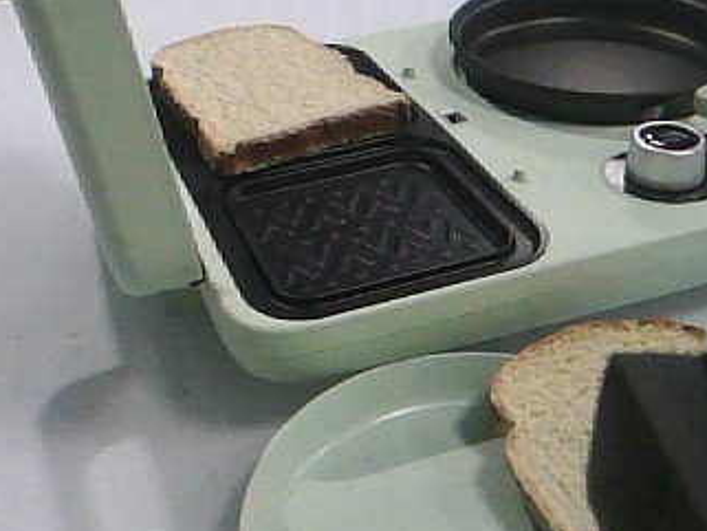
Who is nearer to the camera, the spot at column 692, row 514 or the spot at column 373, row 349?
The spot at column 692, row 514
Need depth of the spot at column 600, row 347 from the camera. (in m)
Around 0.453 metres
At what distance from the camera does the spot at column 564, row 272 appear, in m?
Around 0.463 metres
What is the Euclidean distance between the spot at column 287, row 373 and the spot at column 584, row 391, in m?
Around 0.117 metres
